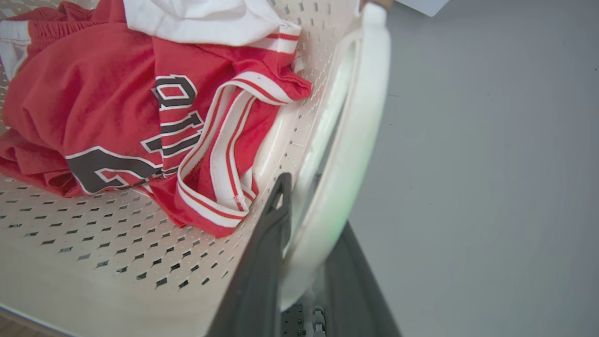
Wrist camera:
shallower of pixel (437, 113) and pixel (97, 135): pixel (97, 135)
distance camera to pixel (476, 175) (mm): 426
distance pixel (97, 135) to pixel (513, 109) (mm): 617
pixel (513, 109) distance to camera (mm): 422
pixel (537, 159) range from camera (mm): 423
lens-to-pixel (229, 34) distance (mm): 181
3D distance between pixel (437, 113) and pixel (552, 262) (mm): 347
